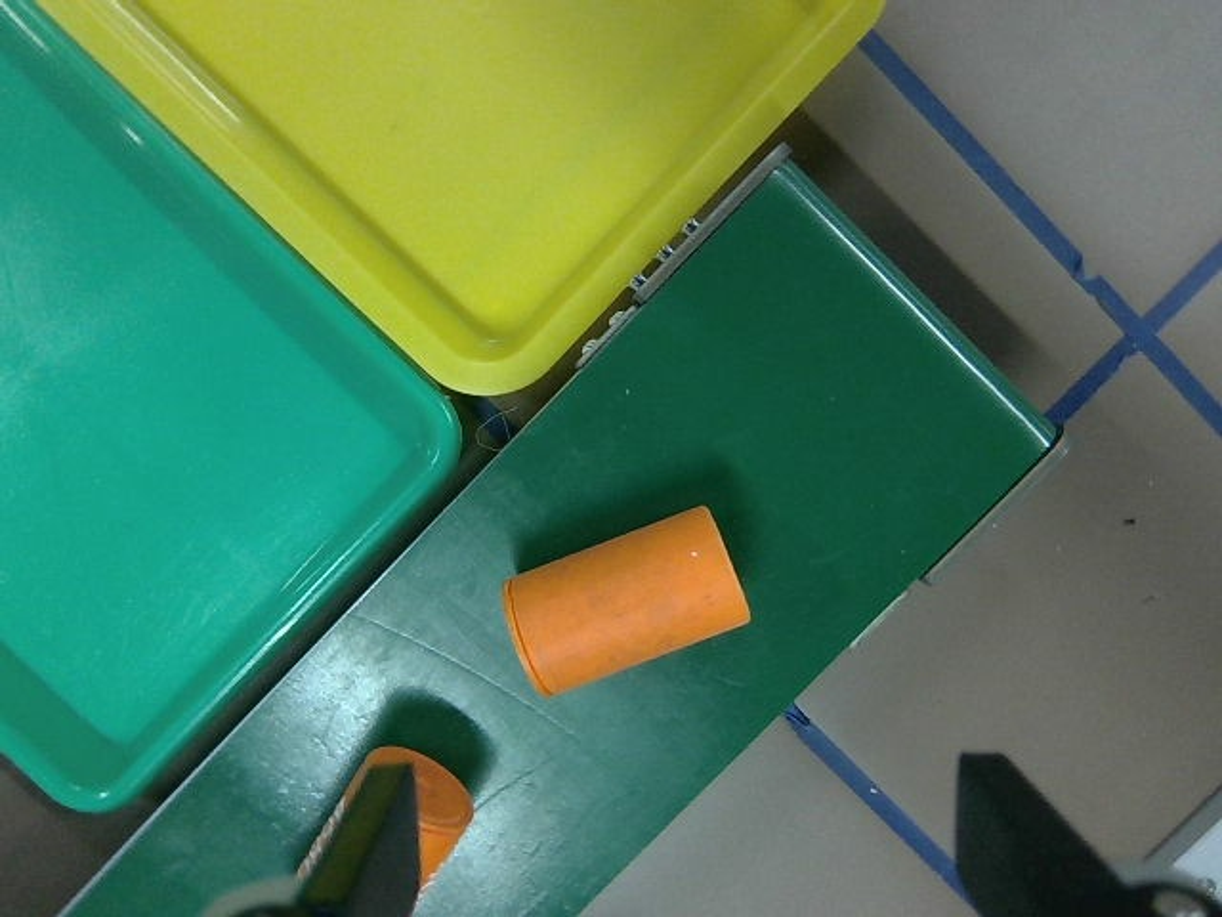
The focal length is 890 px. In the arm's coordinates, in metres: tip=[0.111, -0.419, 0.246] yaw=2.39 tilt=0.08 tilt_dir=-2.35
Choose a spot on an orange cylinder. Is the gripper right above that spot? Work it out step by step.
Orange cylinder: pixel (638, 597)
Spot straight below the gripper: (649, 610)
Error right in the image ≈ -0.004 m
Error up in the image ≈ 0.006 m
Image right, in the arm's axes = (cos(yaw), sin(yaw)) = (cos(2.39), sin(2.39)) = (-0.731, 0.683)
Image up, in the arm's axes = (-sin(yaw), cos(yaw)) = (-0.683, -0.731)
Move = error right × image right + error up × image up = -0.004 × (-0.731, 0.683) + 0.006 × (-0.683, -0.731) = (-0.001, -0.007) m
New position = tip + move = (0.111, -0.419) + (-0.001, -0.007) = (0.110, -0.426) m
Distance to move = √((-0.001)² + (-0.007)²) = 0.007 m
Lined up (within 0.02 m)? 0.007 < 0.02, so yes
